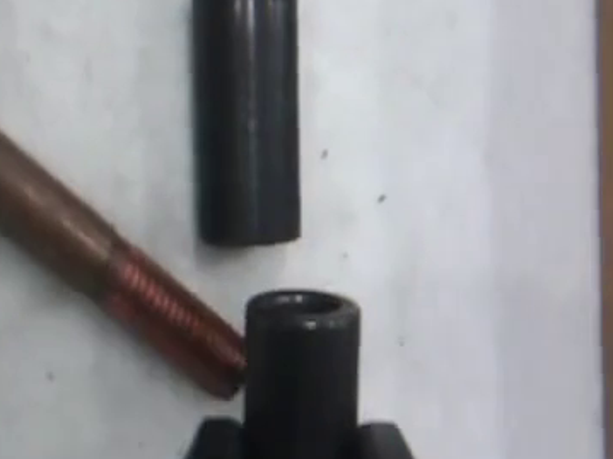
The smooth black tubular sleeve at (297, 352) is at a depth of 10.9 centimetres.
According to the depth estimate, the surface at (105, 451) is 15.8 centimetres from the camera.
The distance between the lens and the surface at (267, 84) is 14.8 centimetres.
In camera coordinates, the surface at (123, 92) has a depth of 15.3 centimetres.
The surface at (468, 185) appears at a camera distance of 18.6 centimetres.
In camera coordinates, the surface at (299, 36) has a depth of 16.6 centimetres.
